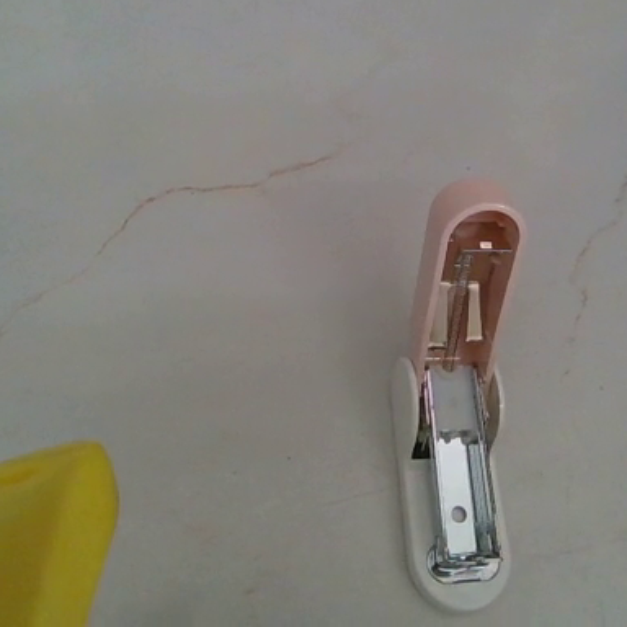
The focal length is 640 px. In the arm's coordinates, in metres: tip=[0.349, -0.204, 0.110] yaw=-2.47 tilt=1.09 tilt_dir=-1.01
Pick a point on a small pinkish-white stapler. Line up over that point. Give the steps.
Small pinkish-white stapler: pixel (446, 391)
Going straight down, the gripper lands at: (320, 573)
Gap right in the picture ≈ 0.031 m
Gap up in the picture ≈ 0.044 m
Picture right, in the arm's axes = (cos(yaw), sin(yaw)) = (cos(-2.47), sin(-2.47)) = (-0.783, -0.622)
Picture up, in the arm's axes = (-sin(yaw), cos(yaw)) = (0.622, -0.783)
Move = gap right × picture right + gap up × picture up = 0.031 × (-0.783, -0.622) + 0.044 × (0.622, -0.783) = (0.003, -0.054) m
Goal = tip + move = (0.349, -0.204) + (0.003, -0.054) = (0.352, -0.258) m
Length of the move = √(0.003² + (-0.054)²) = 0.054 m
Lined up before moving (within 0.02 m)? 0.054 ≥ 0.02, so no
